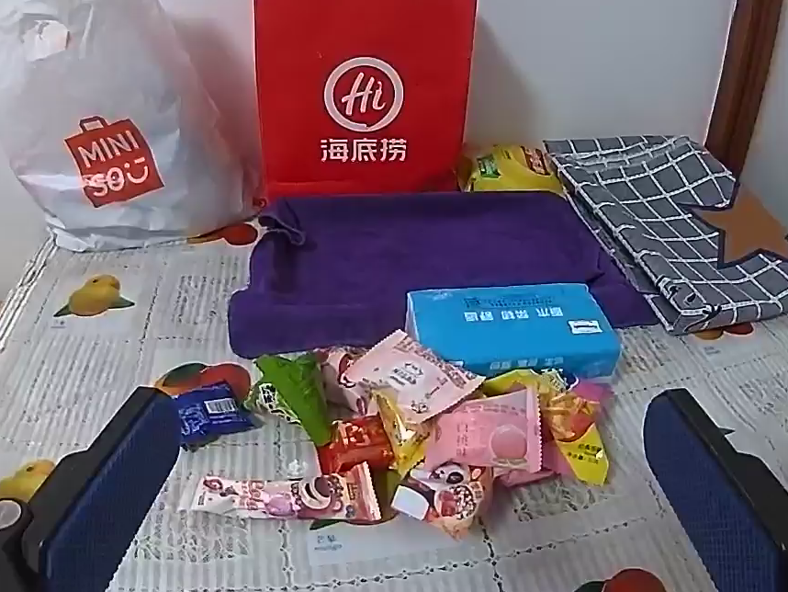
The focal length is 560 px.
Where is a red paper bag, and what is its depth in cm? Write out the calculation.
Position in the image: (359, 60)
Opposite edges: (255, 44), (473, 34)
Apparent size = √((473 − 255)² + (44 − 34)²) = 218 px
True size ≈ 22.4 cm
Distance from the camera = focal length × true size ÷ apparent size = 560 × 22.4 ÷ 218 = 57.5 cm
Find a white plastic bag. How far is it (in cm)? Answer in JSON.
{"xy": [104, 114], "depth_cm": 48.5}
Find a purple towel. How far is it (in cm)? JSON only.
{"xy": [333, 267], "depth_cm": 56.5}
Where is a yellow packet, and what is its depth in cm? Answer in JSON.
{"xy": [410, 438], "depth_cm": 32.9}
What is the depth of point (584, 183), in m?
0.633
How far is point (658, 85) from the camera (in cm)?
76.0
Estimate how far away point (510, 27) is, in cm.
67.8
